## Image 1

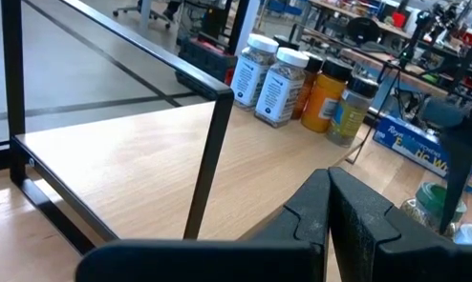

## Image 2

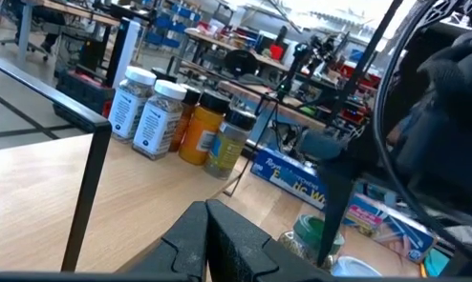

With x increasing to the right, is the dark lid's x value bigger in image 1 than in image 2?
yes
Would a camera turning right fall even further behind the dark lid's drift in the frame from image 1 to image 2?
yes
